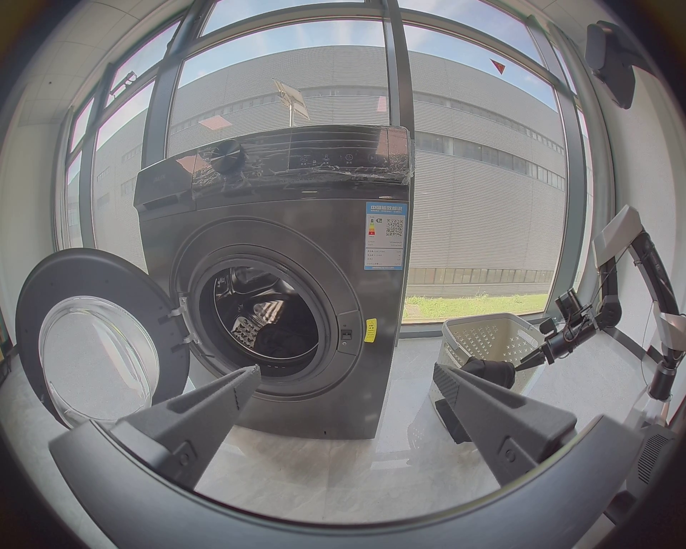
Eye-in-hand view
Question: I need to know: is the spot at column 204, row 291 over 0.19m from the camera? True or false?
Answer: True

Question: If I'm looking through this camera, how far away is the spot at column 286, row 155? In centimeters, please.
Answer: 25.1cm

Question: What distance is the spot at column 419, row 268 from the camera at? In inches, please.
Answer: 37.0in

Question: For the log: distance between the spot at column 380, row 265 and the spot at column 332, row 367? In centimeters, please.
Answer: 25.0cm

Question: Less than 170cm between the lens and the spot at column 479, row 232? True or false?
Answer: True

